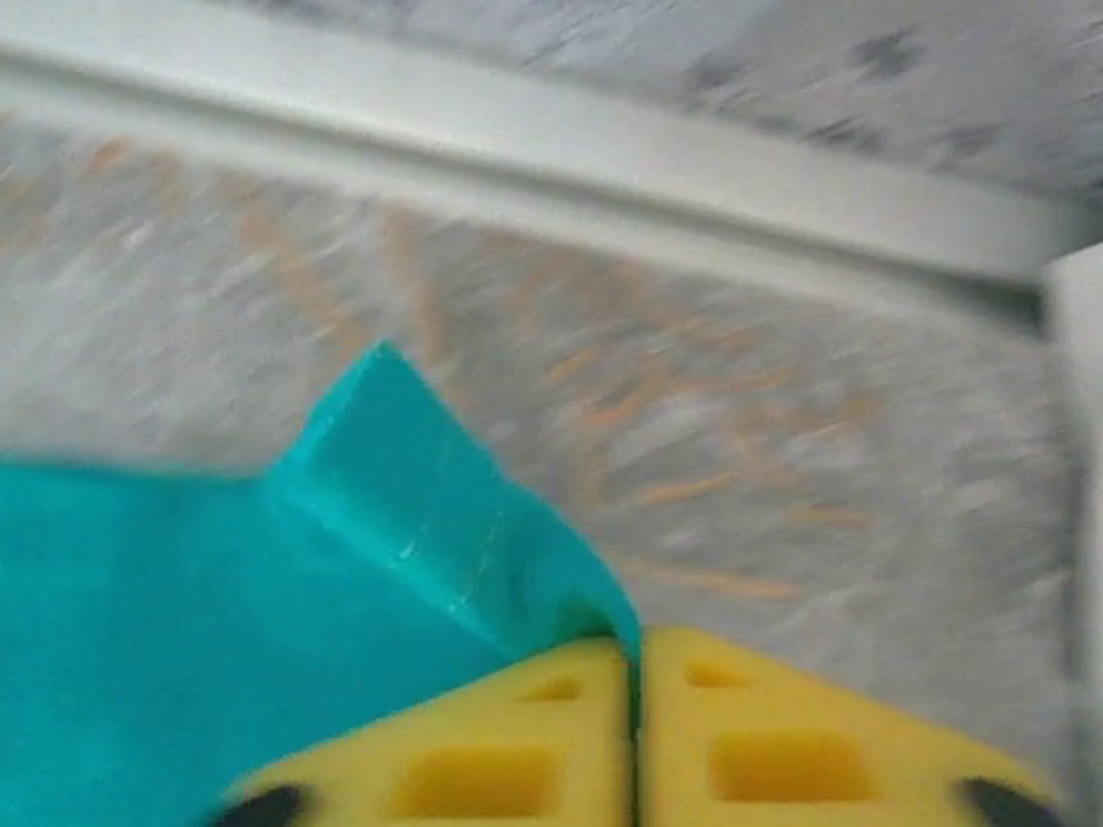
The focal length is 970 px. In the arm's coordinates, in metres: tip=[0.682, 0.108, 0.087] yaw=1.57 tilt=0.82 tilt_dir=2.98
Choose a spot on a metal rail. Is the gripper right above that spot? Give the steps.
Metal rail: at (448, 137)
Spot straight below the gripper: (572, 680)
Offset right in the picture: about -0.022 m
Offset up in the picture: about 0.095 m
Picture right, in the arm's axes = (cos(yaw), sin(yaw)) = (cos(1.57), sin(1.57)) = (0.001, 1.000)
Picture up, in the arm's axes = (-sin(yaw), cos(yaw)) = (-1.000, 0.001)
Move = offset right * picture right + offset up * picture up = -0.022 * (0.001, 1.000) + 0.095 * (-1.000, 0.001) = (-0.095, -0.022) m
New position = tip + move = (0.682, 0.108) + (-0.095, -0.022) = (0.587, 0.086) m
Length of the move = sqrt((-0.095)^2 + (-0.022)^2) = 0.098 m
Lined up (within 0.02 m)? 0.098 >= 0.02, so no
